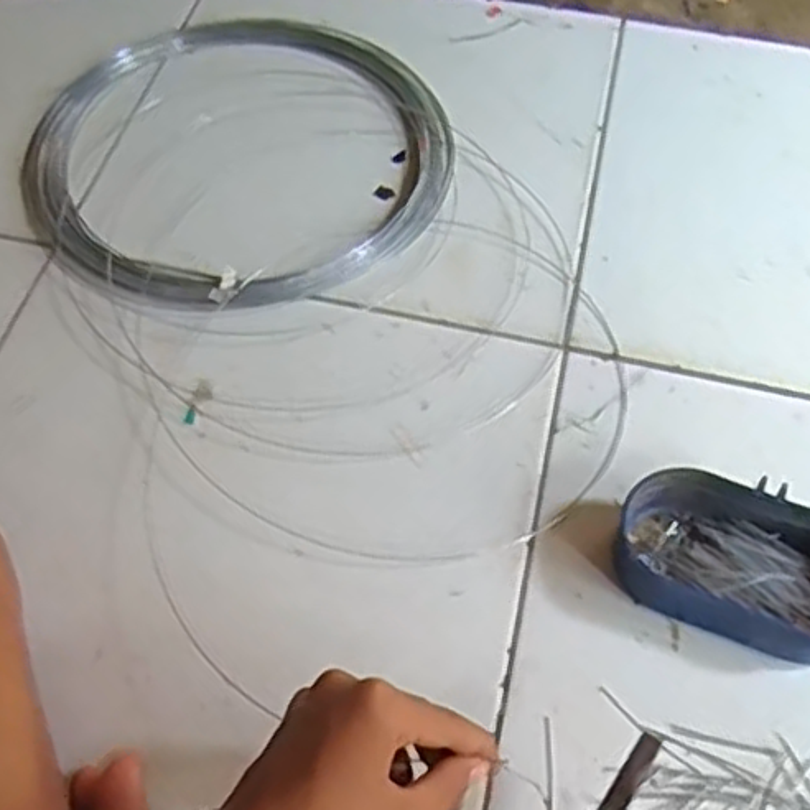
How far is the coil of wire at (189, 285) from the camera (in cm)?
78.9
